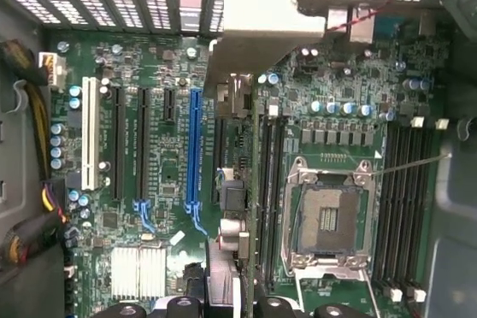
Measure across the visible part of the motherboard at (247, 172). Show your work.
Real span ≈ 31.5 cm
Opposite edges: (52, 167), (434, 177)
Span in the image = √((434 - 52)² + (177 - 167)²) = 382 px
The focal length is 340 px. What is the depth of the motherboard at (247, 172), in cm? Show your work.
Depth = focal length × real span / span in the image = 340 × 31.5 / 382 = 28.0 cm
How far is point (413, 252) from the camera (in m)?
0.286
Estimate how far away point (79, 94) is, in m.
0.257
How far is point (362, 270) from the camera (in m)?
0.277
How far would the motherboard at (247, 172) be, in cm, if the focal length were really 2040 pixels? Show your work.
Depth = focal length × real span / span in the image = 2040 × 31.5 / 382 = 168.2 cm
